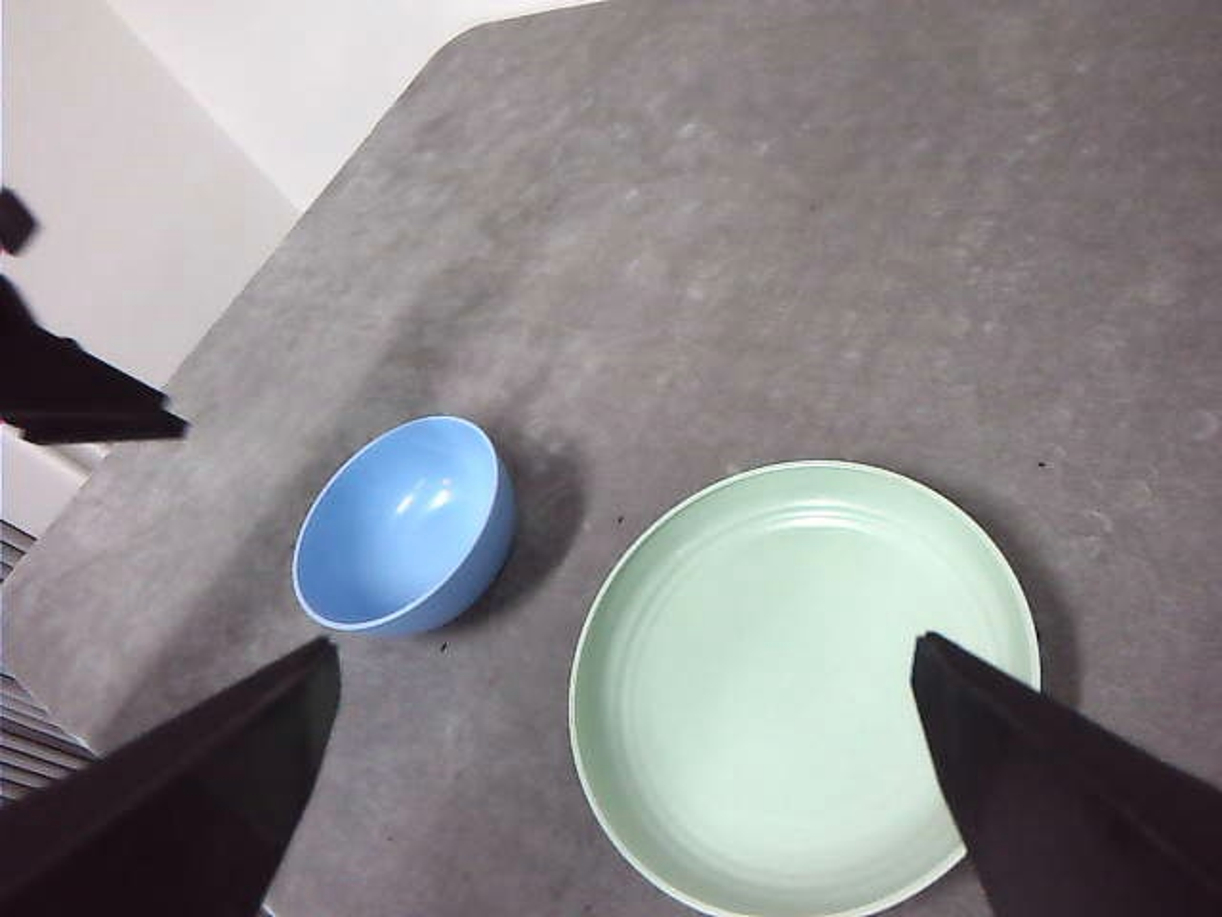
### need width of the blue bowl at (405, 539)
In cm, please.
13.1

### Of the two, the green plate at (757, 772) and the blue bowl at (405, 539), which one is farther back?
blue bowl

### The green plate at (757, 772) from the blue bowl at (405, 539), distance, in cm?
26.9

